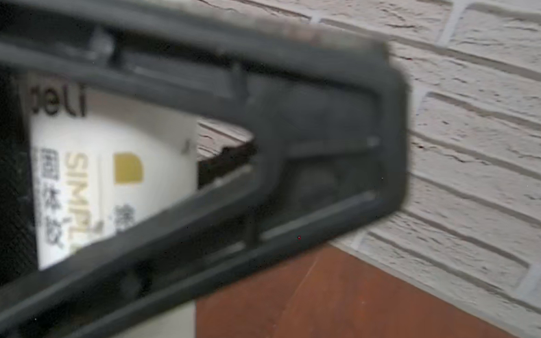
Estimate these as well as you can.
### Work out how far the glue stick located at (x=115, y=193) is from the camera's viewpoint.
Close to 2.2 in.

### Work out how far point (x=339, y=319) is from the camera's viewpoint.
Close to 22.4 in.

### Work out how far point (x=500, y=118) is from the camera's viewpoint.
Close to 23.1 in.

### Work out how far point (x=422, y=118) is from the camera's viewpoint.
Close to 24.2 in.

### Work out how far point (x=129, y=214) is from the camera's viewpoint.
Close to 2.3 in.

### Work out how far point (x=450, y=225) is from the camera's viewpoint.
Close to 25.6 in.

